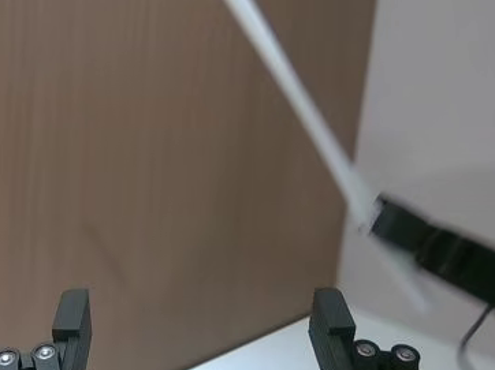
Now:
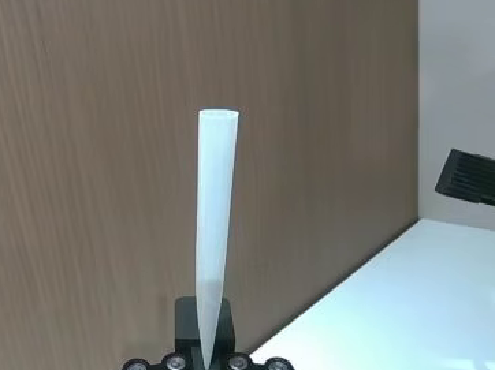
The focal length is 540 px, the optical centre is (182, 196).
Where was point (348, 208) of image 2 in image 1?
[264, 275]
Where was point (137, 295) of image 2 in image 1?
[50, 298]
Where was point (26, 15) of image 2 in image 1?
[14, 19]
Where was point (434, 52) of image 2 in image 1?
[363, 156]
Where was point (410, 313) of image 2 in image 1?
out of view
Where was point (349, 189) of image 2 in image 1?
[268, 258]
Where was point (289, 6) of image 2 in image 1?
[243, 80]
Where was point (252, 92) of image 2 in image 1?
[196, 144]
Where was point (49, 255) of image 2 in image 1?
out of view
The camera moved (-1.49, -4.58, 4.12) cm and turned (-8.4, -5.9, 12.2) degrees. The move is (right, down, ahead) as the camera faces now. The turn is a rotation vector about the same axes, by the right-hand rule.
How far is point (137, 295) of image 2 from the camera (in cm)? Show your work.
In image 1: (50, 298)
Lens distortion: small
Corrected for the turn = (50, 298) rotated by (8.4, 5.9, -12.2) degrees = (125, 236)
Disparity in y = 236 - 295 = -59 px
Pixels from centre = 236 - 196 = 40 px
Depth = (focal length * move down - pixels from centre * move ahead) / disparity = (540 * (-4.58) - 40 * 4.12) / (-59) = (-2473.2 - 164.8) / (-59) = -2638 / (-59) = 44.7 cm
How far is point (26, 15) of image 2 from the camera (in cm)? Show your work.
In image 1: (14, 19)
Lens distortion: small
Corrected for the turn = (14, 19) rotated by (8.4, 5.9, -12.2) degrees = (23, -30)
Disparity in y = -30 - 15 = -45 px
Pixels from centre = -30 - 196 = -226 px
Depth = (focal length * move down - pixels from centre * move ahead) / disparity = (540 * (-4.58) - (-226) * 4.12) / (-45) = (-2473.2 - (-931.12)) / (-45) = -1542.08 / (-45) = 34.3 cm
